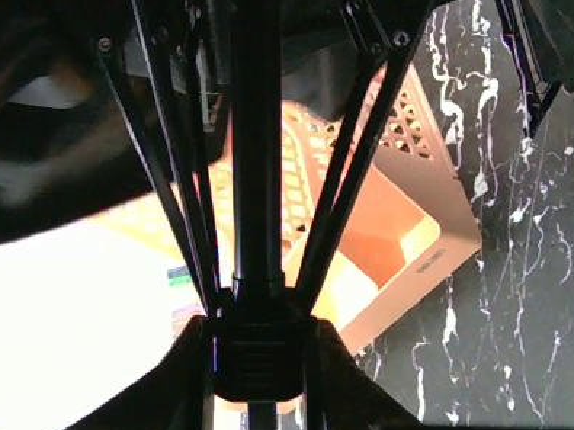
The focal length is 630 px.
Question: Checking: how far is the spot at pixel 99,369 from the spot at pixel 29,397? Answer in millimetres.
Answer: In the real scene, the spot at pixel 99,369 and the spot at pixel 29,397 are separated by 84 mm, point to point.

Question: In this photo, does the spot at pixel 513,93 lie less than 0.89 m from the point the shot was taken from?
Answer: Yes.

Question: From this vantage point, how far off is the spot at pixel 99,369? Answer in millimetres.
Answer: The camera is separated from the spot at pixel 99,369 by 760 mm.

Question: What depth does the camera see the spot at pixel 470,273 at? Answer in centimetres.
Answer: The z-distance from the camera to the spot at pixel 470,273 is 47.3 cm.

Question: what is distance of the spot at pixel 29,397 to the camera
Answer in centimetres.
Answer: Along the camera's viewing axis, the spot at pixel 29,397 is 71.5 cm out.

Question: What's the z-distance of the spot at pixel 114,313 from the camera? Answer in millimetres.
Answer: The camera is separated from the spot at pixel 114,313 by 789 mm.

